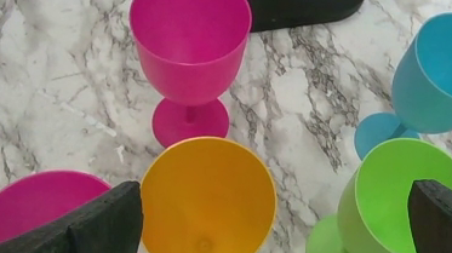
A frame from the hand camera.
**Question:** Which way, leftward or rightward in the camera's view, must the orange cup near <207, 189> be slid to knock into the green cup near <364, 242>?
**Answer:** rightward

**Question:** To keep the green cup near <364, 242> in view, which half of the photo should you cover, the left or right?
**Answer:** left

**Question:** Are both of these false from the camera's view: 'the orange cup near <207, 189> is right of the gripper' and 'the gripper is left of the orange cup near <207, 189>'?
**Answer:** yes

